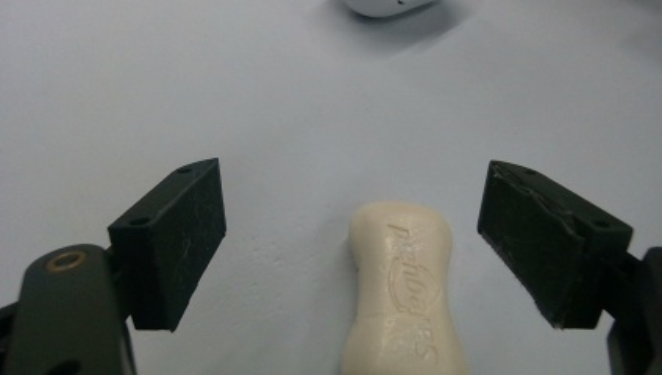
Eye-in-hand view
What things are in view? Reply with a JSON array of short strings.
["cream-coloured bar with raised lettering", "white object at the top edge, partly out of view", "two dark gripper fingers", "pale flat surface"]
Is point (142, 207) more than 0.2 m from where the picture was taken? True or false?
False
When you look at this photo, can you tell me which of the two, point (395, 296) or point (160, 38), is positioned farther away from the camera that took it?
point (160, 38)
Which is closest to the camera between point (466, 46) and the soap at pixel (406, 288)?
soap at pixel (406, 288)
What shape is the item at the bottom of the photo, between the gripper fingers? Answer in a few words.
Rounded, with a narrower waist
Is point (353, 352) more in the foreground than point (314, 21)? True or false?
True
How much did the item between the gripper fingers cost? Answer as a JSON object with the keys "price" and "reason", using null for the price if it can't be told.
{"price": null, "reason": "The photo doesn't show what it cost."}
